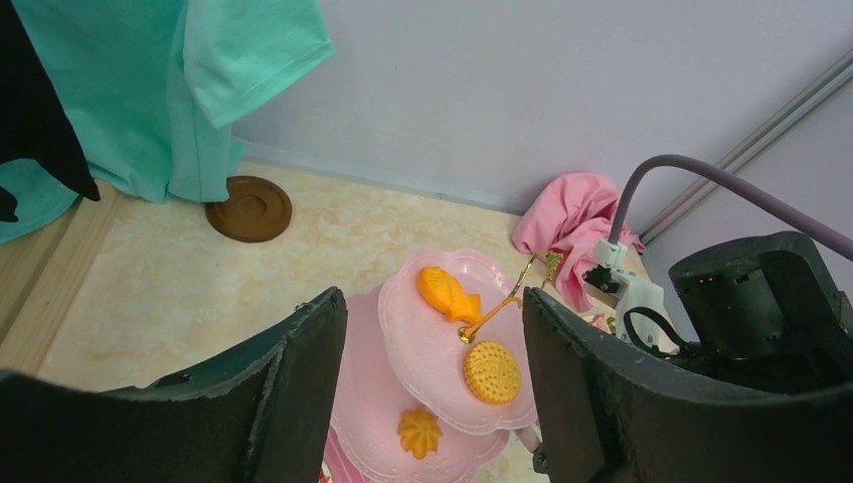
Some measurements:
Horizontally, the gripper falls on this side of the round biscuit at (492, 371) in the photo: left
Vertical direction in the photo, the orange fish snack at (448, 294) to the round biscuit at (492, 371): down.
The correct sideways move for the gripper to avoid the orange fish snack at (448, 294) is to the left.
